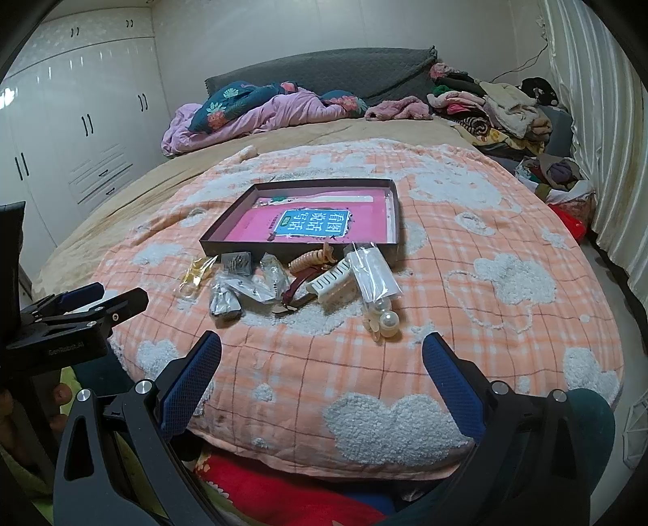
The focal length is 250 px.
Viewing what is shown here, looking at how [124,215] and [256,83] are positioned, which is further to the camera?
[256,83]

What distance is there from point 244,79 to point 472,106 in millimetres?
1951

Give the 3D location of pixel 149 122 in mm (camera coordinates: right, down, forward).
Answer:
(-1927, -1607, 1929)

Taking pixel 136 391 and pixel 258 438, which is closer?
pixel 136 391

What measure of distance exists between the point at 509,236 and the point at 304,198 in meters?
0.409

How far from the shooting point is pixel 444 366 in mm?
89

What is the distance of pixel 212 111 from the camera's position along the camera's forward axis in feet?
4.239

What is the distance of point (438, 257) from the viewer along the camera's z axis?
31.9cm

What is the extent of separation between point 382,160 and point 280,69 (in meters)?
1.836

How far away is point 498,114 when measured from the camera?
3.664ft

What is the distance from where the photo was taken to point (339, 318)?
0.925 ft

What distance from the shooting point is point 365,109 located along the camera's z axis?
4.657ft

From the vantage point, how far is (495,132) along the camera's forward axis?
3.866ft

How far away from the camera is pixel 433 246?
1.106 ft

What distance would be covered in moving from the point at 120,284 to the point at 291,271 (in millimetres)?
358

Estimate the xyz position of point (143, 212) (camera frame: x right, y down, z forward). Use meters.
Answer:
(-0.604, -0.181, 0.670)

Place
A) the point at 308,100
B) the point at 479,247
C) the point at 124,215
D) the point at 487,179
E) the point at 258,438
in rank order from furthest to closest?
the point at 308,100 → the point at 124,215 → the point at 487,179 → the point at 479,247 → the point at 258,438

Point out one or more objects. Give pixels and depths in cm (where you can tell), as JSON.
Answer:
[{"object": "shallow dark box", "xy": [226, 227], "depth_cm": 43.6}, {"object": "orange spiral hair tie", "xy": [309, 260]}, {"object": "pearl clip", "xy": [387, 322], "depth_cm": 24.0}, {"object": "clear bag", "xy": [194, 273]}]
